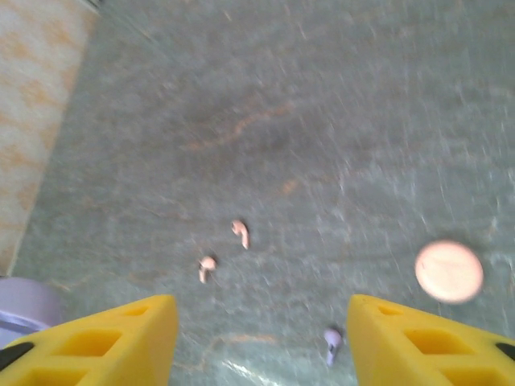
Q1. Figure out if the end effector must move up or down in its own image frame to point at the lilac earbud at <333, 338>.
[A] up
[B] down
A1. B

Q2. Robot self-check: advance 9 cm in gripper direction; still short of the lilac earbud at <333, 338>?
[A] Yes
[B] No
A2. A

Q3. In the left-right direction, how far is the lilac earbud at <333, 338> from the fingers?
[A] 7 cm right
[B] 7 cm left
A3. A

